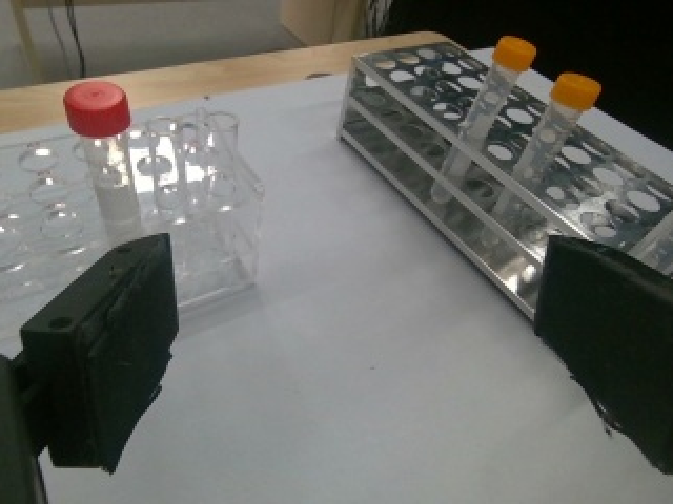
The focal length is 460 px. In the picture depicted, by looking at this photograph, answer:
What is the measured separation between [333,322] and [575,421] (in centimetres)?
13.8

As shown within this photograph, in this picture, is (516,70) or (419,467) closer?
(419,467)

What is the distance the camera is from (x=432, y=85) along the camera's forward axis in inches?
12.89

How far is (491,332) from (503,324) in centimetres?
1.2

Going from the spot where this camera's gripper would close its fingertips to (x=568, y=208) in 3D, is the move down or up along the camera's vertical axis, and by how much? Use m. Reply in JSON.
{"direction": "up", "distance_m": 0.025}

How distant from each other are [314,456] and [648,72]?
1086 millimetres

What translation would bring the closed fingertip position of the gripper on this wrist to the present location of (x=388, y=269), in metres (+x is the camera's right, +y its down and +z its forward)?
(0.030, 0.010, 0.188)

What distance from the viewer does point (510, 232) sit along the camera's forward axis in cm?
27.9

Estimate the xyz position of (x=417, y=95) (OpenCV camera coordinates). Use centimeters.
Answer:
(5.6, -10.9, 32.2)

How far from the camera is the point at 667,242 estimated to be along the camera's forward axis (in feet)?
0.626

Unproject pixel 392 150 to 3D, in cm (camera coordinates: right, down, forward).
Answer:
(4.3, -7.9, 35.7)

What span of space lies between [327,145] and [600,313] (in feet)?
1.051

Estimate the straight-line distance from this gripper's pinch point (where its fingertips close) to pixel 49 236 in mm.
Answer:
136

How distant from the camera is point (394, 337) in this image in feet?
0.868

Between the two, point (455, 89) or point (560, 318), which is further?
point (455, 89)

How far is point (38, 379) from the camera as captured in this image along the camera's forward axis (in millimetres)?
61

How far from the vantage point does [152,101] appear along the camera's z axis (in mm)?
417

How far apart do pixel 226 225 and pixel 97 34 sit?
6.948ft

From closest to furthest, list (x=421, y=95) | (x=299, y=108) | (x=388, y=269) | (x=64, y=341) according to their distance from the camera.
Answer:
(x=64, y=341) < (x=388, y=269) < (x=421, y=95) < (x=299, y=108)

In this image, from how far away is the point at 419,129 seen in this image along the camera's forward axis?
0.334 m

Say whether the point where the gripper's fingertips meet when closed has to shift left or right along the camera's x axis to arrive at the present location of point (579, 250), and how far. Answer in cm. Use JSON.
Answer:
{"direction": "right", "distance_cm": 4.2}

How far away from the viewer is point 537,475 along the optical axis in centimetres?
22.4

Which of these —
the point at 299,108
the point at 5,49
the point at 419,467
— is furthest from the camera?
the point at 5,49

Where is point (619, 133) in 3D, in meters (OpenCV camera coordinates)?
(0.296, -0.125, 0.495)

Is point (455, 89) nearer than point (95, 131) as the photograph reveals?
No

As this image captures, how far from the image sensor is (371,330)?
0.868ft

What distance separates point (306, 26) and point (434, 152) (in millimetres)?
1942
